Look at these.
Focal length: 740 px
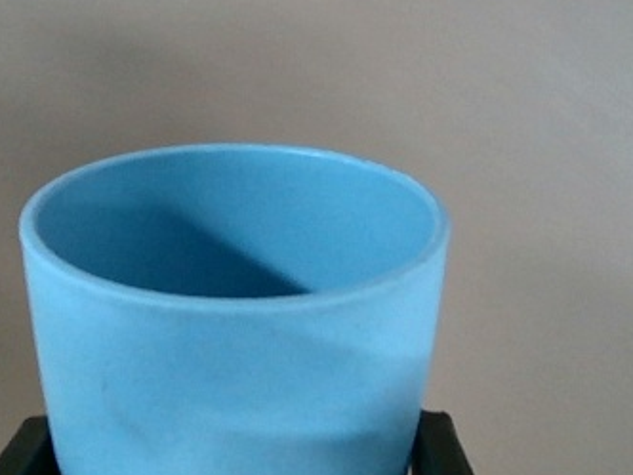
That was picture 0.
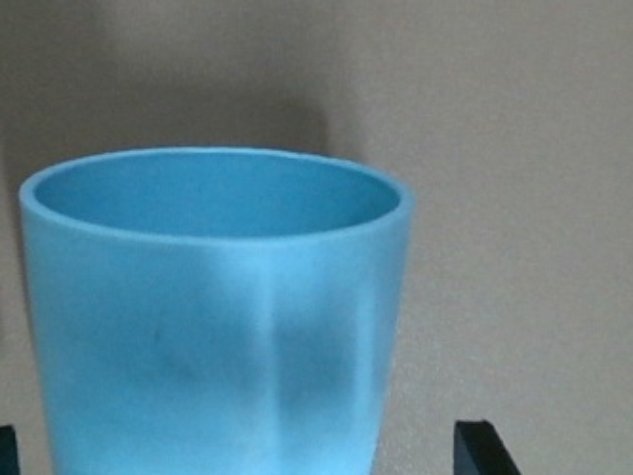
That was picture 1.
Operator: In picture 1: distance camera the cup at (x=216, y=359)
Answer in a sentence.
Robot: The camera is separated from the cup at (x=216, y=359) by 12.4 centimetres.
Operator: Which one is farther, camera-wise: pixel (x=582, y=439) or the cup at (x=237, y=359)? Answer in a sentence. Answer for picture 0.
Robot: Looking at pixel (x=582, y=439) and the cup at (x=237, y=359), the one further back is pixel (x=582, y=439).
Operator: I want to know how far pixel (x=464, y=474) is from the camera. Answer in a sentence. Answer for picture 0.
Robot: The image puts pixel (x=464, y=474) at a depth of 13.2 centimetres.
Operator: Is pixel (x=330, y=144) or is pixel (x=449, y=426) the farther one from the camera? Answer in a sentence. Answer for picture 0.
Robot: In terms of distance to the camera, between pixel (x=330, y=144) and pixel (x=449, y=426) the larger belongs to pixel (x=330, y=144).
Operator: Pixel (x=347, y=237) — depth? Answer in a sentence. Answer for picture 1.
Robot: From the lens, pixel (x=347, y=237) is about 13.4 centimetres away.
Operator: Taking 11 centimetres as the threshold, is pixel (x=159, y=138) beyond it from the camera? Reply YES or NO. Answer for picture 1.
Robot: YES.
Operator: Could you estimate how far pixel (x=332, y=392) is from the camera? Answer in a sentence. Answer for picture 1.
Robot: The camera sees pixel (x=332, y=392) at a depth of 13.8 centimetres.
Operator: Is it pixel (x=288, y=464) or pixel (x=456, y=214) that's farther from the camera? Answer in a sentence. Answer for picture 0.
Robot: Checking pixel (x=288, y=464) against pixel (x=456, y=214), the farther from the camera turns out to be pixel (x=456, y=214).
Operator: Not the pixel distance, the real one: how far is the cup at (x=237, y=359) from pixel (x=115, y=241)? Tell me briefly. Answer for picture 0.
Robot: Straight-line distance, the cup at (x=237, y=359) to pixel (x=115, y=241): 6.1 centimetres.
